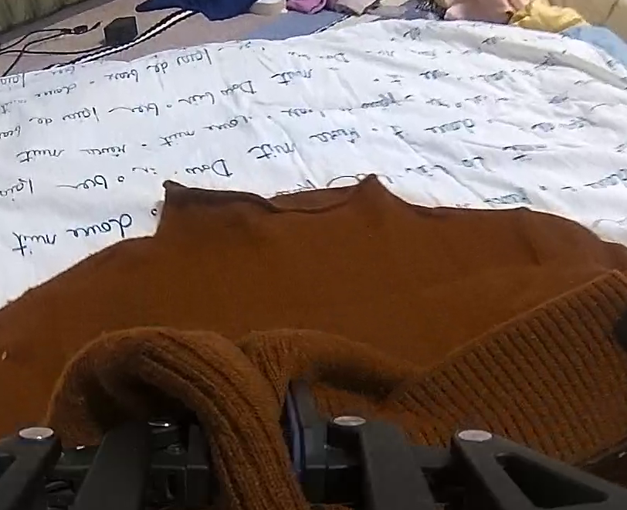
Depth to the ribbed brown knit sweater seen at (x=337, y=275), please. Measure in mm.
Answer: ~374 mm.
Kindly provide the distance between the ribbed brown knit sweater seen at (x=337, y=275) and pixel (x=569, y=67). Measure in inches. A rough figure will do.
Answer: ~20 in.
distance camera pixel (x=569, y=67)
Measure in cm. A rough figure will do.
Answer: ~66 cm.
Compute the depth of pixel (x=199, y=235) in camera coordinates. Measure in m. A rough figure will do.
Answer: ~0.40 m.
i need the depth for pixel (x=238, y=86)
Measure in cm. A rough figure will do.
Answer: ~60 cm.
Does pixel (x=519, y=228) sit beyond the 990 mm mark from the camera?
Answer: No.
